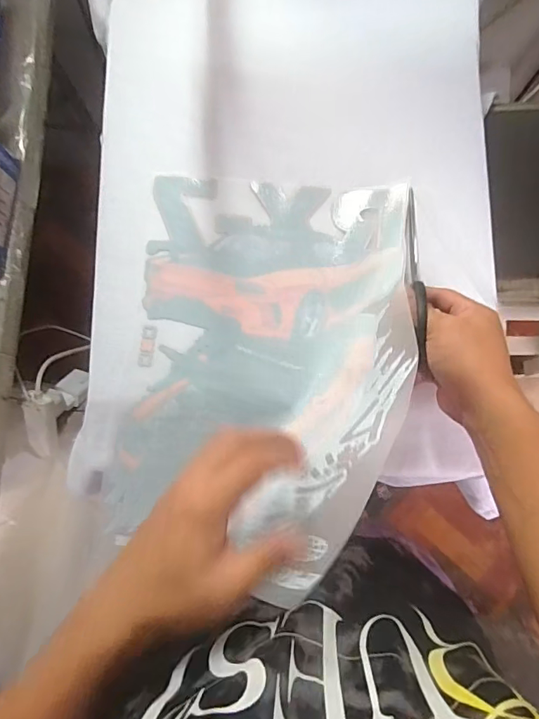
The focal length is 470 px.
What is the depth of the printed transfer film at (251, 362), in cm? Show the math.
Edges: (328, 189), (262, 601)
Real size ≈ 37.1 cm
Size in the image = √((328 - 262)² + (601 - 189)²) = 417 px
Depth = focal length × real size / size in the image = 470 × 37.1 / 417 = 41.8 cm
